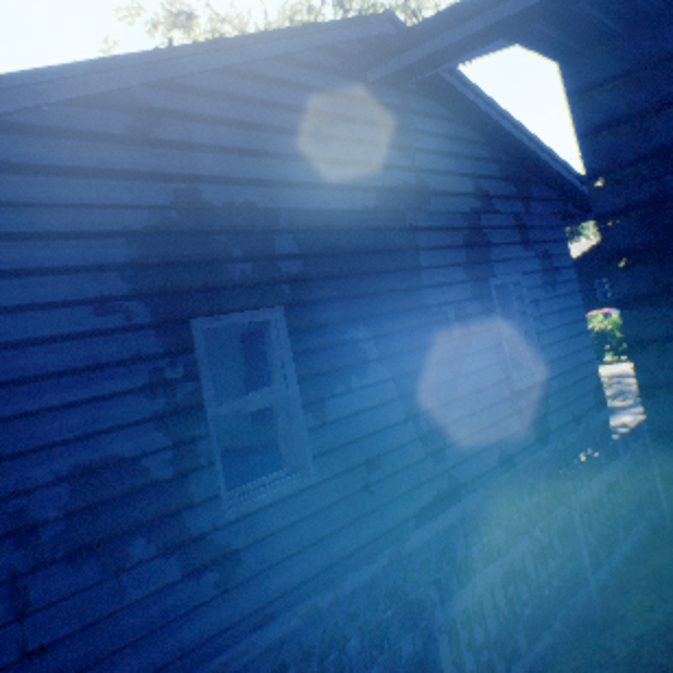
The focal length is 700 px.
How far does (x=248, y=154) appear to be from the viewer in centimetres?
655

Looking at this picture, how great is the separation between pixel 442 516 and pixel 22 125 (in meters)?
5.52

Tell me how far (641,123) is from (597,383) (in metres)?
8.70

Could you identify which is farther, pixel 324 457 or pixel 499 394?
pixel 499 394

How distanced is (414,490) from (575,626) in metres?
1.99

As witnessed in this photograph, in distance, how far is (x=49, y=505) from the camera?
191 inches

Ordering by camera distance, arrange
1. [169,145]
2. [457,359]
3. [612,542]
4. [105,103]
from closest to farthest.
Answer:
1. [105,103]
2. [169,145]
3. [612,542]
4. [457,359]

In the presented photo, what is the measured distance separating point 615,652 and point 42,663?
4.58m

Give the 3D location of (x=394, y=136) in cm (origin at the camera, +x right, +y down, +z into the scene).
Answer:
(73, -250, 840)

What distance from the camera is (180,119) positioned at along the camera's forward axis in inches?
237

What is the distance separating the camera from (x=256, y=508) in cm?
607

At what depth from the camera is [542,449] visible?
9.85 metres

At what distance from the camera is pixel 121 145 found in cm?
557

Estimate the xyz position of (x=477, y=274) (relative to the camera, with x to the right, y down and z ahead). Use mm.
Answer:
(1936, -876, 9340)

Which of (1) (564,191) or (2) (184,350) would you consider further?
(1) (564,191)

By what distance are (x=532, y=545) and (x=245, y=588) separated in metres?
2.51

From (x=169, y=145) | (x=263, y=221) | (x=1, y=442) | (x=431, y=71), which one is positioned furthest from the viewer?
(x=263, y=221)

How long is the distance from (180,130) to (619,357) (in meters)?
25.8

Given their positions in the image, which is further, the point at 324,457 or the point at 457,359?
the point at 457,359

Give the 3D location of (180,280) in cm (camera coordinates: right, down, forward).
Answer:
(-124, -49, 581)

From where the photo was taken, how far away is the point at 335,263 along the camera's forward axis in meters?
7.23

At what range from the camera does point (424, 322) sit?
825 centimetres

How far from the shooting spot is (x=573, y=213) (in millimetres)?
12289
